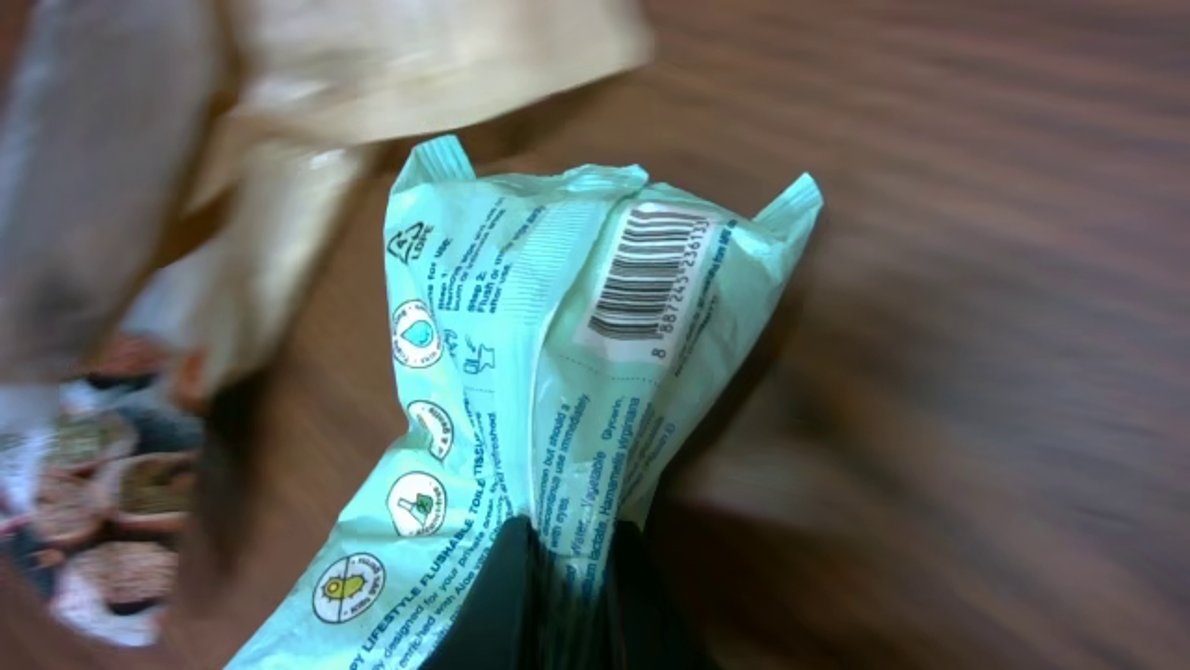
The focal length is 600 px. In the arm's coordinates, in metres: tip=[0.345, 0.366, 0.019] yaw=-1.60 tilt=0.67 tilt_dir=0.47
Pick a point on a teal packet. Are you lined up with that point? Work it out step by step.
Teal packet: at (584, 285)
Where the gripper would land if lowered vertically: (588, 554)
Gap right in the picture ≈ 0.003 m
Gap up in the picture ≈ 0.041 m
Picture right, in the arm's axes = (cos(yaw), sin(yaw)) = (cos(-1.60), sin(-1.60)) = (-0.029, -1.000)
Picture up, in the arm's axes = (-sin(yaw), cos(yaw)) = (1.000, -0.029)
Move = gap right × picture right + gap up × picture up = 0.003 × (-0.029, -1.000) + 0.041 × (1.000, -0.029) = (0.041, -0.004) m
Target = tip + move = (0.345, 0.366) + (0.041, -0.004) = (0.386, 0.362) m
Distance to move = √(0.041² + (-0.004)²) = 0.041 m
Lined up (within 0.02 m)? 0.041 ≥ 0.02, so no
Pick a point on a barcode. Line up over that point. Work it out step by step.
Barcode: at (651, 276)
Where the gripper would land if lowered vertically: (588, 554)
Gap right in the picture ≈ 0.012 m
Gap up in the picture ≈ 0.042 m
Picture right, in the arm's axes = (cos(yaw), sin(yaw)) = (cos(-1.60), sin(-1.60)) = (-0.029, -1.000)
Picture up, in the arm's axes = (-sin(yaw), cos(yaw)) = (1.000, -0.029)
Move = gap right × picture right + gap up × picture up = 0.012 × (-0.029, -1.000) + 0.042 × (1.000, -0.029) = (0.042, -0.013) m
Target = tip + move = (0.345, 0.366) + (0.042, -0.013) = (0.387, 0.353) m
Distance to move = √(0.042² + (-0.013)²) = 0.044 m
Lined up before the move (within 0.02 m)? 0.044 ≥ 0.02, so no
